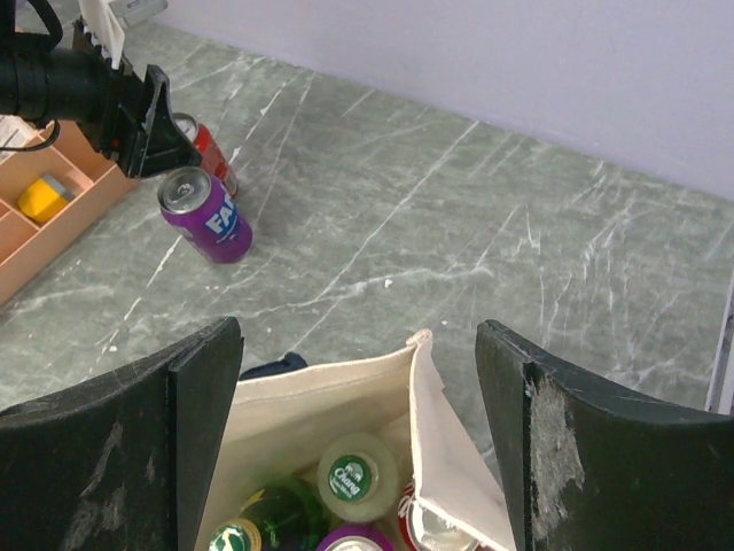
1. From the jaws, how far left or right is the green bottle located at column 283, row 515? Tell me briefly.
Best guess: 6.2cm left.
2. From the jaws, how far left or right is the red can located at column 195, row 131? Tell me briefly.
Best guess: 18.6cm left.
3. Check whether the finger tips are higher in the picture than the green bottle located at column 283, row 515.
Yes.
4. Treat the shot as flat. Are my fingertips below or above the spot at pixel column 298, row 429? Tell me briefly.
The fingertips appear above the spot at pixel column 298, row 429 in the shot.
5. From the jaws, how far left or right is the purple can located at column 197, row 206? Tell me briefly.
Best guess: 16.8cm left.
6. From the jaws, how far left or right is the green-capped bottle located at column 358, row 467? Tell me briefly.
Best guess: 0.8cm left.
